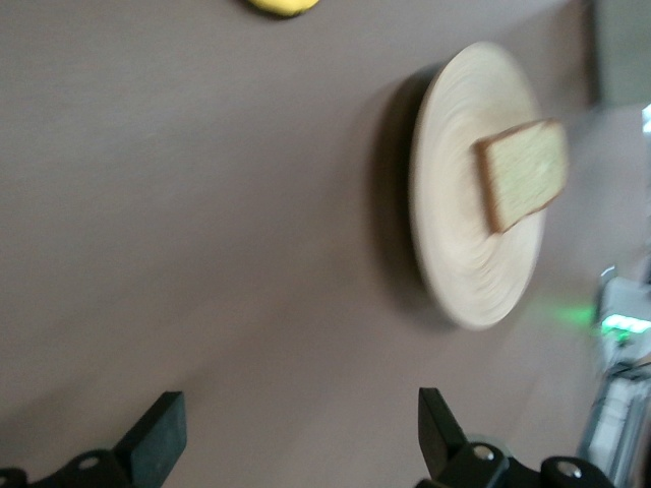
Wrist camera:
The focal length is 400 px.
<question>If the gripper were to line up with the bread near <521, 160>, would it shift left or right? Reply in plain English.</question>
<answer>Aligning the TCP with the bread near <521, 160> requires a shift to the right.</answer>
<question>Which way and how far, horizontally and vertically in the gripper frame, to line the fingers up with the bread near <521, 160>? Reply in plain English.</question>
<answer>Aligning the claw with the bread near <521, 160> in the end effector's frame takes 23.4 cm to the right and 13.9 cm up.</answer>
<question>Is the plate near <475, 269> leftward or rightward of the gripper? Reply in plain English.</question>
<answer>The side of the gripper that the plate near <475, 269> is on is the right.</answer>
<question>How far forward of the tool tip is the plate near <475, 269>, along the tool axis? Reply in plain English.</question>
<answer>Depth-wise, along the approach, the plate near <475, 269> lies in front of the fingers by 26.8 cm.</answer>
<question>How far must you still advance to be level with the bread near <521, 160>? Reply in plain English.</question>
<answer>The bread near <521, 160> lies ahead of the gripper tips, along the gripper axis, by 30.6 cm.</answer>
